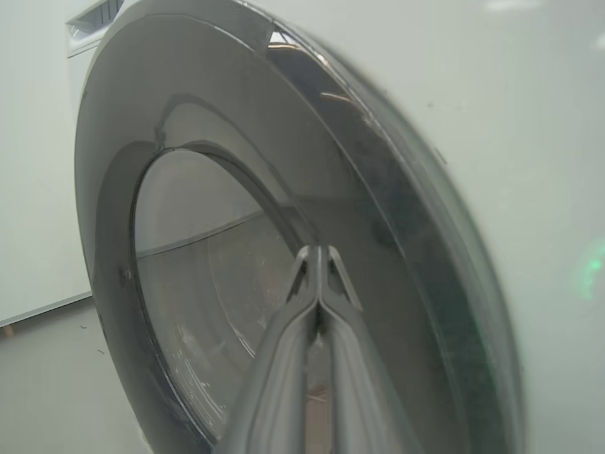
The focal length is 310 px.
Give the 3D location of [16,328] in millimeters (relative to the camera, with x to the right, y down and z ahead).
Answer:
(-935, 330, 970)

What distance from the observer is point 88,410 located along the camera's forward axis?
0.676 m

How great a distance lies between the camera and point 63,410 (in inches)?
26.48

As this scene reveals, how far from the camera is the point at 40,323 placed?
100.7 cm

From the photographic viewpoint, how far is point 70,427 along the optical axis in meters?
0.632

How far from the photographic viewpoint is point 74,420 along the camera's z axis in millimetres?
650

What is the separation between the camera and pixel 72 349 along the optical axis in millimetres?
882

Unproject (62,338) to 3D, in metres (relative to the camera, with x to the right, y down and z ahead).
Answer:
(-0.745, 0.346, 0.931)

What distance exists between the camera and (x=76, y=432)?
0.620 metres

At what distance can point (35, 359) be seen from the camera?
835 millimetres

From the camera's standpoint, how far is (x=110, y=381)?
0.764 metres
